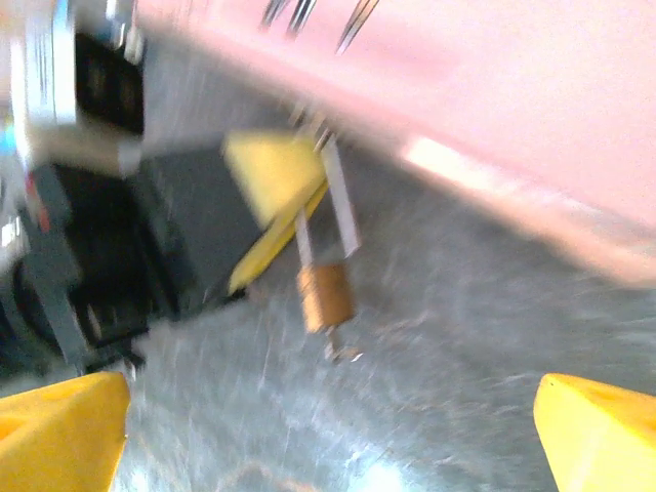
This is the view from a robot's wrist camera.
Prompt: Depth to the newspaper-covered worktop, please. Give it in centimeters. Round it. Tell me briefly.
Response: This photo doesn't show any newspaper-covered worktop.

